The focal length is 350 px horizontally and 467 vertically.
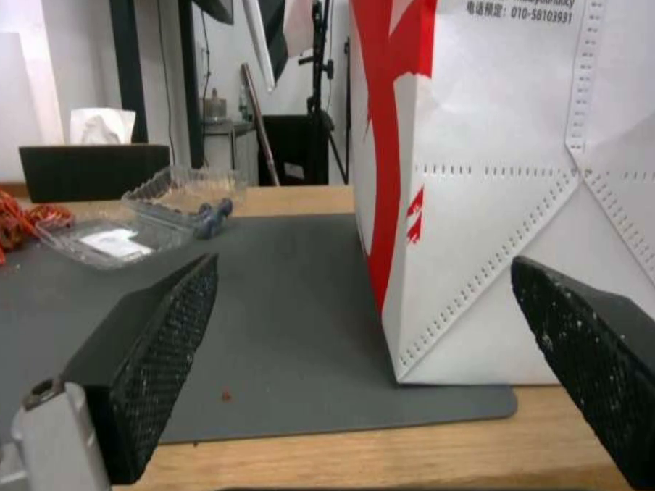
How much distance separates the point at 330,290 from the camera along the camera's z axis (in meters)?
0.319

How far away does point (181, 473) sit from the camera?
156 millimetres

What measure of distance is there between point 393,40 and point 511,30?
0.194ft

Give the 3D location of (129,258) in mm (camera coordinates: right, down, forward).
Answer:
(-223, 11, 400)

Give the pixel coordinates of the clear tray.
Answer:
(153, 213)

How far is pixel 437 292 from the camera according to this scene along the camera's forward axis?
0.597ft

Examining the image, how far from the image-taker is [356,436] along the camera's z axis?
0.564 feet

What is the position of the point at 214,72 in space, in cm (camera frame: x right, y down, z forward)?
(-84.2, -96.6, 263.6)

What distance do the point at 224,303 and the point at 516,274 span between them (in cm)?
24.0

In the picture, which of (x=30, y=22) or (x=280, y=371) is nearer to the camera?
(x=280, y=371)

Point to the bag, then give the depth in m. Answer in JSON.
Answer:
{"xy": [527, 167], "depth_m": 0.169}

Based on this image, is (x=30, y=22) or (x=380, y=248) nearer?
(x=380, y=248)

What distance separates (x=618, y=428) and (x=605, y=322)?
0.057 feet

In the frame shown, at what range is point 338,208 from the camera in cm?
62.7

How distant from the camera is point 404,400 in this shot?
190 mm

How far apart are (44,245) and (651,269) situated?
0.593m

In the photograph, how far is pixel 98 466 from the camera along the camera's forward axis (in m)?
0.065

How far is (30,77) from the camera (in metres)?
0.681

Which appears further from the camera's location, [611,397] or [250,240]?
[250,240]
